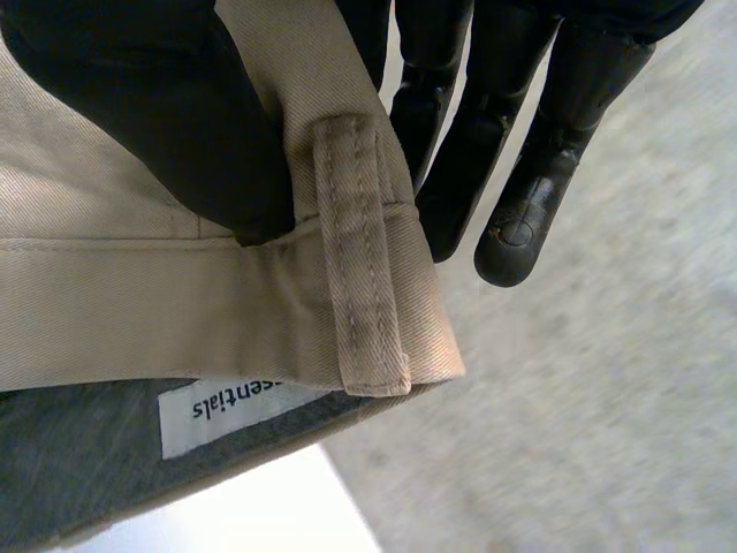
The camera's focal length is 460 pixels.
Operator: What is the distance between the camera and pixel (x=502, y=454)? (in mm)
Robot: Its depth is about 711 millimetres.
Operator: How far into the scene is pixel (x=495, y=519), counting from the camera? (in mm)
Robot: Depth: 717 millimetres.
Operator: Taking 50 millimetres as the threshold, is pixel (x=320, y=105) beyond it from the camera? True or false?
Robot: true
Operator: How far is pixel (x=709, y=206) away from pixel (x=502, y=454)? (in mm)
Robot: Somewhere around 470 millimetres.
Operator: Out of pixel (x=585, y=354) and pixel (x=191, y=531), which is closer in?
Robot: Pixel (x=191, y=531) is the nearer one.
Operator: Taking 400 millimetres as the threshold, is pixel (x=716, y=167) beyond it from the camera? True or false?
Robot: true
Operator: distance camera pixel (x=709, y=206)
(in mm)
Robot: Roughly 628 millimetres from the viewpoint.
